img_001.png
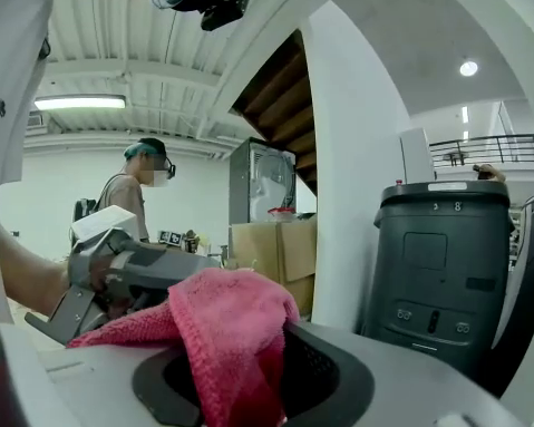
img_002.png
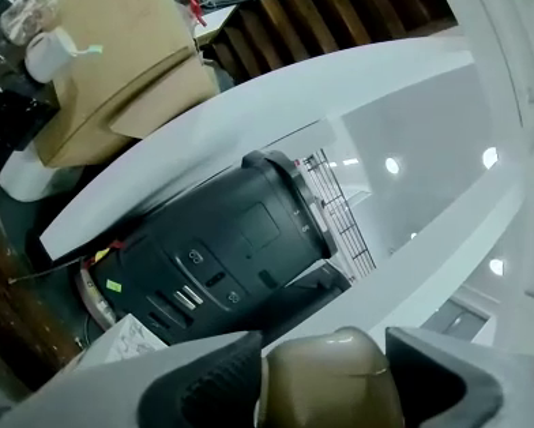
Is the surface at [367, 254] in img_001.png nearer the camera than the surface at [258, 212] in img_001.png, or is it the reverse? It's the surface at [367, 254] in img_001.png.
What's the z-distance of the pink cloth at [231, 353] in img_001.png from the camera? Maybe 57mm.
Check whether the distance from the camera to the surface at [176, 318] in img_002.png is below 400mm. Nope.
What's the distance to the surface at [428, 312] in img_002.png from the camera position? 581mm.
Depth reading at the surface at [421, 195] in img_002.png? 4231mm.
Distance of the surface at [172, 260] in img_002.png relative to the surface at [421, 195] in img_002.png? approx 5483mm
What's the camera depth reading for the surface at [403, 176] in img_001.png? It's about 1458mm away.
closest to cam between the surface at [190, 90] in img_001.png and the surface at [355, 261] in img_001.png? The surface at [355, 261] in img_001.png, by the look of it.
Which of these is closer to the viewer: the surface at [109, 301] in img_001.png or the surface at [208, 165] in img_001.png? I'd say the surface at [109, 301] in img_001.png.
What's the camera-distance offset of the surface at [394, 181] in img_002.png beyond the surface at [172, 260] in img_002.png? 4023mm, approximately.
